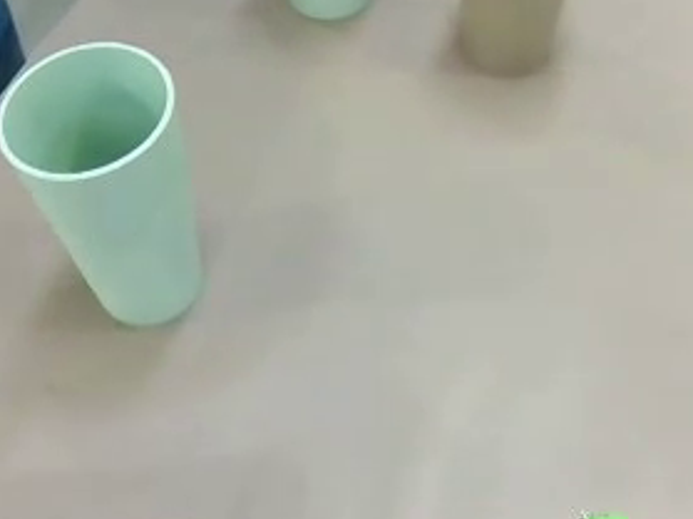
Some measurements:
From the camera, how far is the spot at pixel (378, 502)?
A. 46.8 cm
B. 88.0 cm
A
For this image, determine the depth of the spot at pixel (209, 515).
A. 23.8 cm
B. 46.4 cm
B
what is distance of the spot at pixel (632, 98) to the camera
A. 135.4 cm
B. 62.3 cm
B
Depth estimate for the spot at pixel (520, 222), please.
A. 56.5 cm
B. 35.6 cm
A
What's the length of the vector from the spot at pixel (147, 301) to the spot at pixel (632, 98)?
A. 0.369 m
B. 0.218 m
A
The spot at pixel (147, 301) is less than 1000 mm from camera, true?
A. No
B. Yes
B
